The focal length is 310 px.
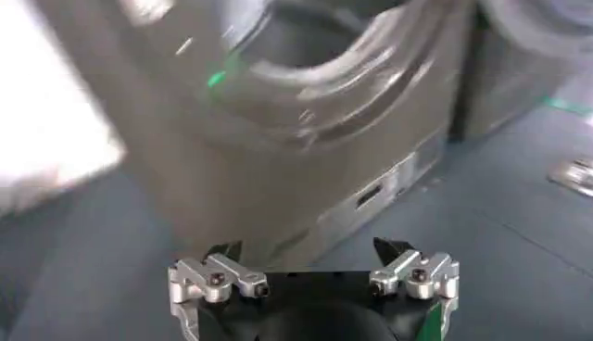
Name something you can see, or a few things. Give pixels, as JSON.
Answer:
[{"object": "bronze-brown dryer", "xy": [279, 175]}]

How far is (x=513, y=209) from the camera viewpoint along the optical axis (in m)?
0.70

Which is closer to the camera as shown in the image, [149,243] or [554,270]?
[554,270]

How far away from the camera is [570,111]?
0.92 m

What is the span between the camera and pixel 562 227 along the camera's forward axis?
637mm

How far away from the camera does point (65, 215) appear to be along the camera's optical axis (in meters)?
1.10

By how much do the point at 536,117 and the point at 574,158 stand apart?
0.21 meters

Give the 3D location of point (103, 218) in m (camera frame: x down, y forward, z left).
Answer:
(0.148, 1.030, 0.658)

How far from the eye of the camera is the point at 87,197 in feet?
3.78

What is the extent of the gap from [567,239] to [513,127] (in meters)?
0.42

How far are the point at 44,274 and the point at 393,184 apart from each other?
1.01m

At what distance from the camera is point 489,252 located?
631mm

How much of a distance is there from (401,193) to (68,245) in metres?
1.02

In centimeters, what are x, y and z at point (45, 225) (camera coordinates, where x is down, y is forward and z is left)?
(18.1, 107.2, 88.9)

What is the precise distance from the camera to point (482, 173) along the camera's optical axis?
31.59 inches

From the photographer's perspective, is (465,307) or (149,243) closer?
(465,307)

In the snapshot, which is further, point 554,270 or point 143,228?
point 143,228

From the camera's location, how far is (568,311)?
1.695 feet
